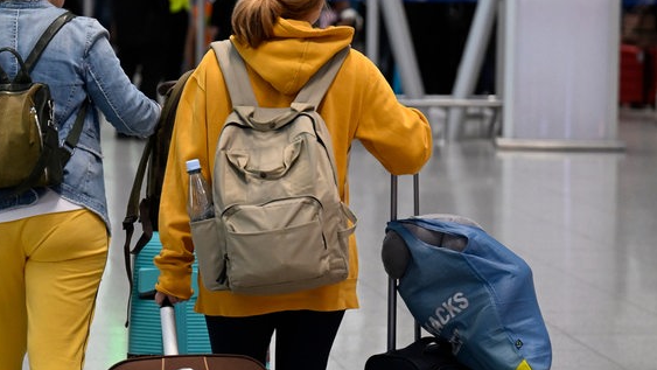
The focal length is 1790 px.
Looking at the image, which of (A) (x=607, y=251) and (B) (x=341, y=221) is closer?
(B) (x=341, y=221)

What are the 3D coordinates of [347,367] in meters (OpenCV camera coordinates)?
(0.07, 0.65, 6.43)

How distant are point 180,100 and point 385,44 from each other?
44.2 ft

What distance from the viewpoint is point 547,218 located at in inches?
402

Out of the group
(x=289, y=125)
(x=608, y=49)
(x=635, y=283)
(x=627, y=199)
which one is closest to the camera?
(x=289, y=125)

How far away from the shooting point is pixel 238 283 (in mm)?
3647

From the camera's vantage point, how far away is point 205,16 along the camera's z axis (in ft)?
62.8

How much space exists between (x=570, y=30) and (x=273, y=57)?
10.3 m

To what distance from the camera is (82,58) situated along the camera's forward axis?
4.31m

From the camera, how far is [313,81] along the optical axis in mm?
3824

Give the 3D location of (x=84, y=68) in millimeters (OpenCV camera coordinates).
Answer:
(-591, -284, 4317)

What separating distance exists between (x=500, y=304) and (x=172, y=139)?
2.67 feet

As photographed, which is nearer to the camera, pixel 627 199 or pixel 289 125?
pixel 289 125

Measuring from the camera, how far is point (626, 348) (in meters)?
6.83

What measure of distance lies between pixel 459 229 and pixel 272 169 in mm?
567

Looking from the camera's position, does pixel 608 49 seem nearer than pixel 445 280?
No

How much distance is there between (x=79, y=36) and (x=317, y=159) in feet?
3.00

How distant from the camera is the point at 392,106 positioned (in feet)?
12.8

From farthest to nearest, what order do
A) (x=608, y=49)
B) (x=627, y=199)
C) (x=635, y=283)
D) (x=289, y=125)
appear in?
(x=608, y=49) > (x=627, y=199) > (x=635, y=283) > (x=289, y=125)

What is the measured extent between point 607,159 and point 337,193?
10.00 metres

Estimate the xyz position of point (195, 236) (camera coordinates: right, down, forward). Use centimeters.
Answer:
(-28, 11, 375)

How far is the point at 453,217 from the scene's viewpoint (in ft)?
13.6

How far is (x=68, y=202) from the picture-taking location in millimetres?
4324
